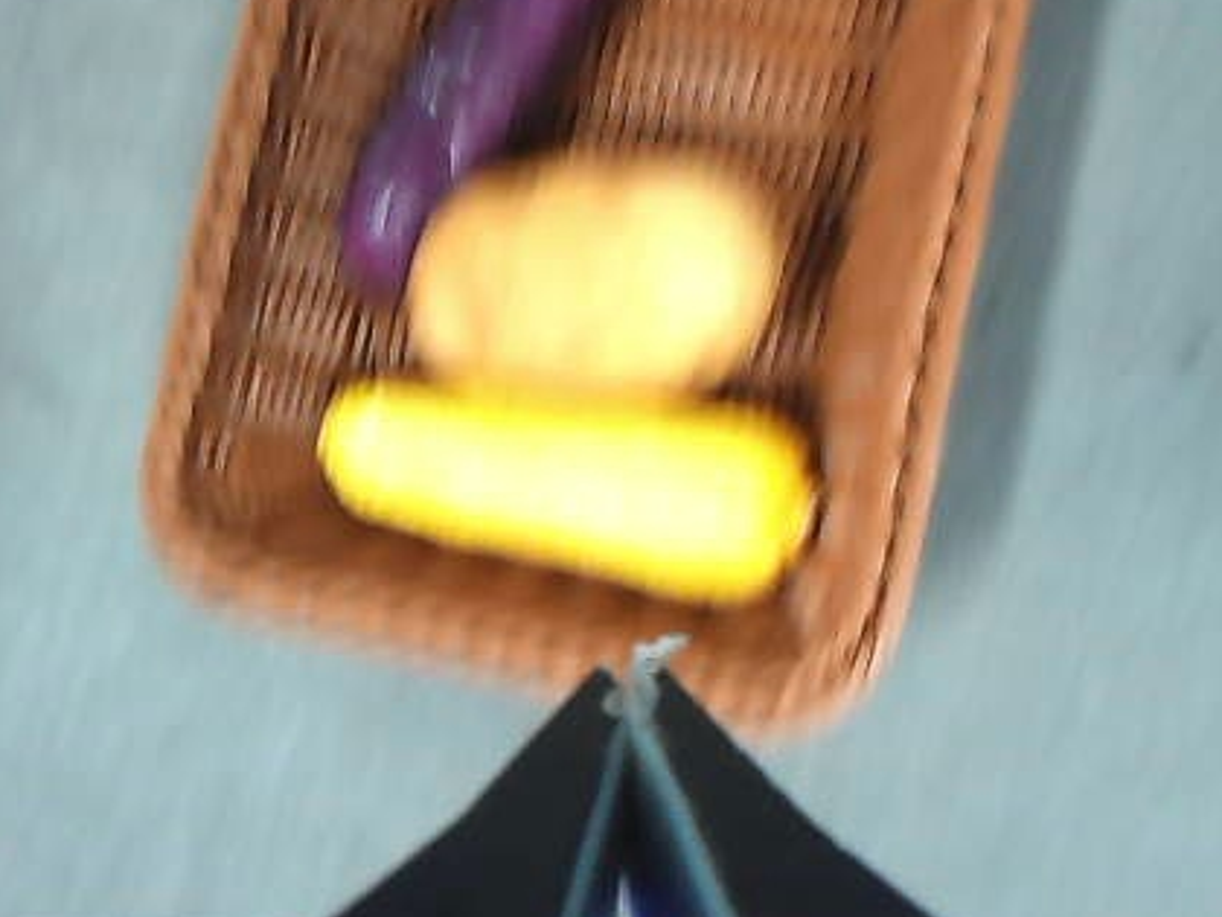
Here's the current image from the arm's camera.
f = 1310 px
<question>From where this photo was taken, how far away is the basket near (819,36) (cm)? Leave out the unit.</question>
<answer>37.1</answer>
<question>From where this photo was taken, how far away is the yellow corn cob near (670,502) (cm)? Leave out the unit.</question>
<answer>31.9</answer>
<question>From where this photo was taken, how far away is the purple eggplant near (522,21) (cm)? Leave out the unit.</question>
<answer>33.9</answer>
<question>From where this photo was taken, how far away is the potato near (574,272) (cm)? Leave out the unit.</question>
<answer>30.9</answer>
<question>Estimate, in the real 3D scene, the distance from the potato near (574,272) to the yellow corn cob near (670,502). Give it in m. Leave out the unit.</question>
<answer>0.060</answer>
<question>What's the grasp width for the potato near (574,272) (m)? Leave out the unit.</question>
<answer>0.059</answer>
